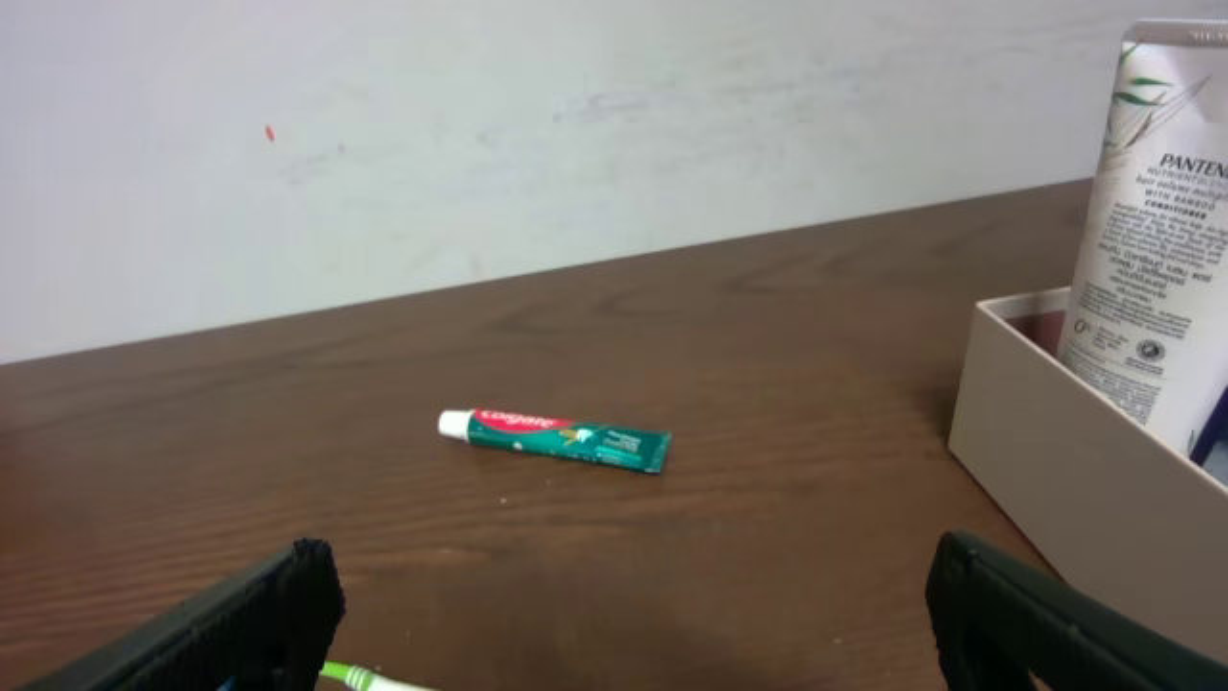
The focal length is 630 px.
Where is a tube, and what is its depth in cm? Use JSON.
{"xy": [620, 448], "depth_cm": 36.5}
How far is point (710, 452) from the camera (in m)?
0.370
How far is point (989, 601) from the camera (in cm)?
8.0
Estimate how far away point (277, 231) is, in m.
0.572
